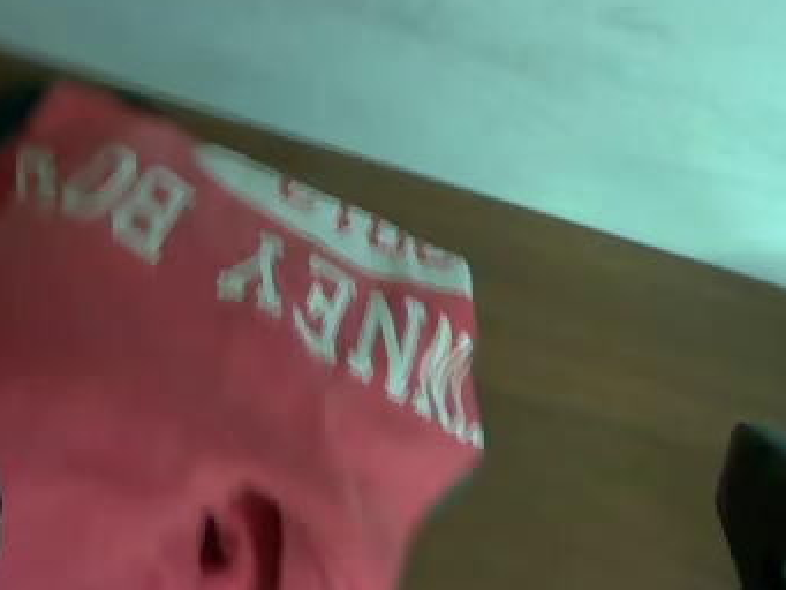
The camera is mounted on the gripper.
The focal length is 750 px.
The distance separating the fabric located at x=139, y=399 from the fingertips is 6.9 inches.
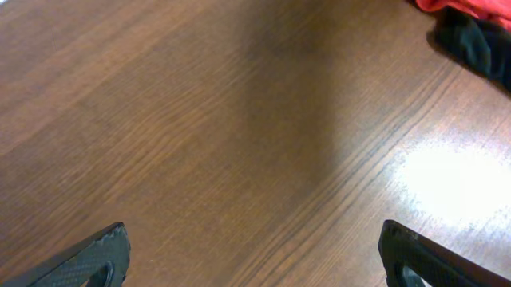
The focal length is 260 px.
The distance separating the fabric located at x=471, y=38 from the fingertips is 14.5 inches.
